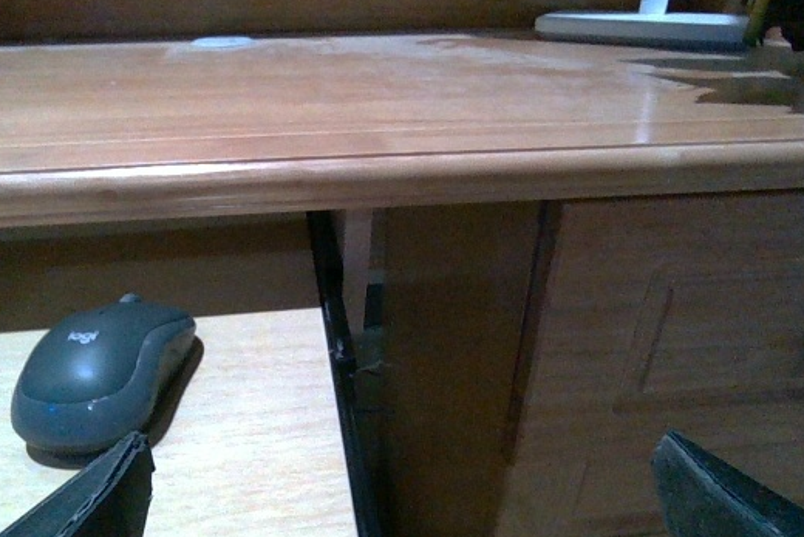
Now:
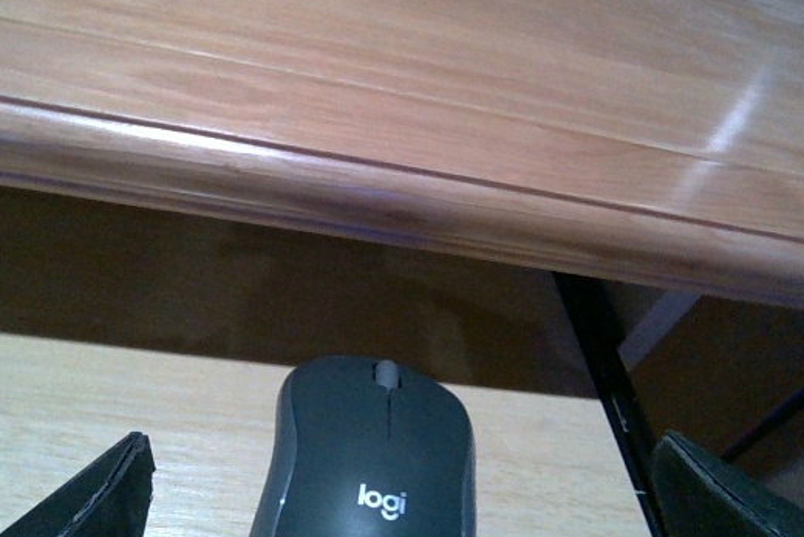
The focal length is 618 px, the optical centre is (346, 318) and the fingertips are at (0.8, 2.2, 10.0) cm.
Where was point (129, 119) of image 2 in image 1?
out of view
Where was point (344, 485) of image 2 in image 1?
[64, 335]
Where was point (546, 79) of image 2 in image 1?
[236, 120]
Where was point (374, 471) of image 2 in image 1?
[84, 326]
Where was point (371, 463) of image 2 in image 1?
[84, 324]
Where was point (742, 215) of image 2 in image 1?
[326, 152]
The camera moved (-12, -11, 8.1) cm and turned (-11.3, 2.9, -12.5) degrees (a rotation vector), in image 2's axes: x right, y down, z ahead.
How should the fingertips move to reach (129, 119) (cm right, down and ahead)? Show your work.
In image 1: out of view, so can't triangulate
Depth: about 16.0 cm
Right of the camera = (x - centre x) * depth / focal length = (129 - 346) * 16.0 / 618 = -5.6 cm
Down from the camera = (y - centre y) * depth / focal length = (119 - 318) * 16.0 / 618 = -5.2 cm
Offset = (right, down, depth) - fingertips = (-5.6, -5.2, 16.0) - (0.8, 2.2, 10.0) = (-6.4, -7.4, 6.0) cm
Between the fingers? no
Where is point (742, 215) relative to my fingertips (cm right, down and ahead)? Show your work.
In image 1: (326, 152)
Lens distortion: small
With the camera's turn undone = (326, 152) rotated by (11.3, -2.9, 12.5) degrees = (345, 9)
Disparity in x = 345 - 742 = -397 px
Pixels from centre = 345 - 346 = -1 px
Depth = (focal length * move right - pixels from centre * move ahead) / disparity = (618 * (-12) - (-1) * 8.1) / (-397) = (-7416 - (-8.1)) / (-397) = -7407.9 / (-397) = 18.7 cm
Right of the camera = (x - centre x) * depth / focal length = (742 - 346) * 18.7 / 618 = 12.0 cm
Down from the camera = (y - centre y) * depth / focal length = (215 - 318) * 18.7 / 618 = -3.1 cm
Offset = (right, down, depth) - fingertips = (12.0, -3.1, 18.7) - (0.8, 2.2, 10.0) = (11.2, -5.3, 8.7) cm
Between the fingers? no
